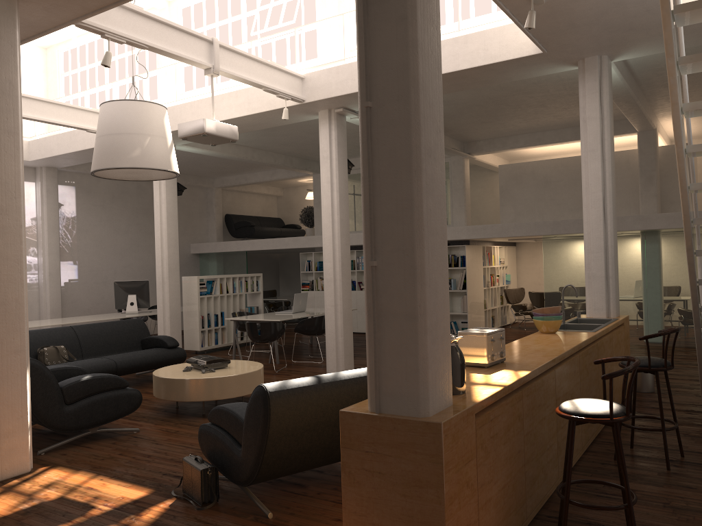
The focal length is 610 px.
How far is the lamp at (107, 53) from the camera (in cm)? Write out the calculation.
Edges: (109, 41), (102, 65)
True span: about 31.9 cm
Span in the image = sqrt((109 - 102)^2 + (65 - 41)^2) = 25 px
Depth = focal length * true span / span in the image = 610 * 31.9 / 25 = 778.4 cm
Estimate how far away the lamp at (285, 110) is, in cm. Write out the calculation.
Edges: (285, 99), (285, 119)
True span: about 36.2 cm
Span in the image = 119 - 99 = 20 px
Depth = focal length * true span / span in the image = 610 * 36.2 / 20 = 1104.1 cm
